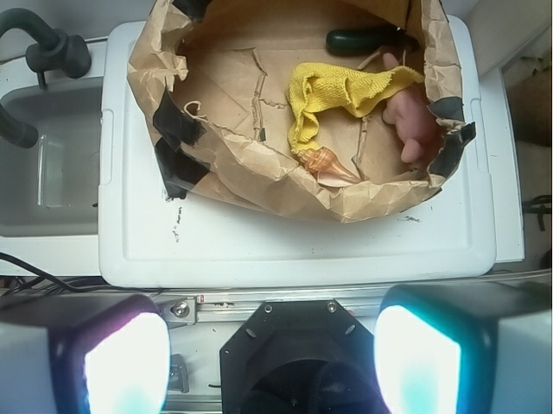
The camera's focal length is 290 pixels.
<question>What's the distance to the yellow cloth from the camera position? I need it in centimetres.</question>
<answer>Depth: 25 centimetres.</answer>
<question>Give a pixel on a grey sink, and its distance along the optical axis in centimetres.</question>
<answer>(53, 163), 33 centimetres</answer>
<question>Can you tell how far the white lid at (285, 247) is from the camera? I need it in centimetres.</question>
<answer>28 centimetres.</answer>
